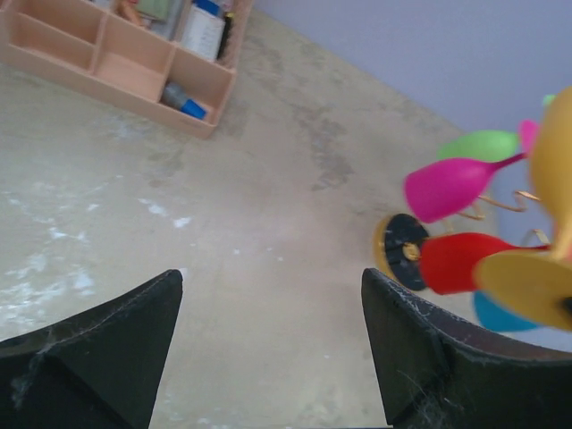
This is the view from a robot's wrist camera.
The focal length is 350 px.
Prompt: Would the hand remain short of the peach desk organizer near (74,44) following a 8.6 in forward move along its axis?
Response: yes

Prompt: Does the peach desk organizer sit on the left-hand side of the gripper in this picture?
Response: yes

